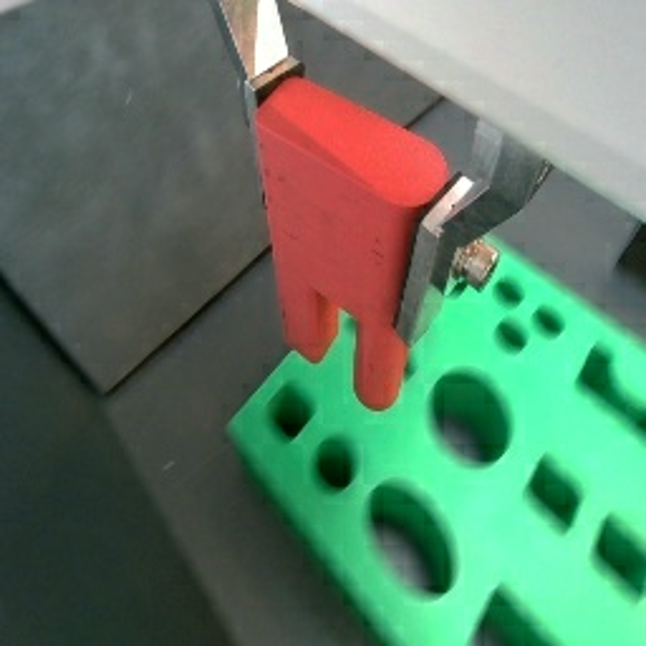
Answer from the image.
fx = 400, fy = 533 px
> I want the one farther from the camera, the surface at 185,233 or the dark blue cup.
not in frame
